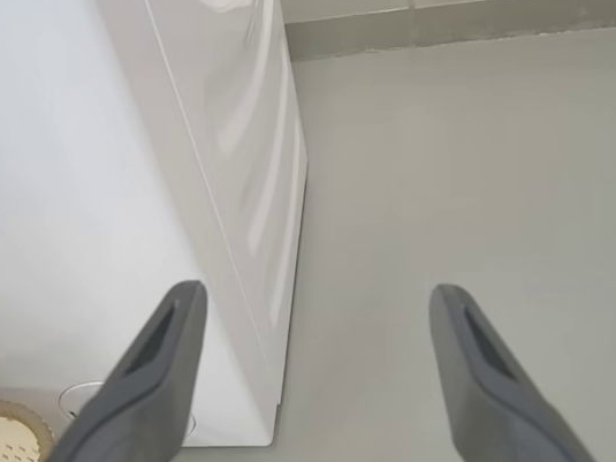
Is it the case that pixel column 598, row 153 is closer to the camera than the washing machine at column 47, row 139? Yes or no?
no
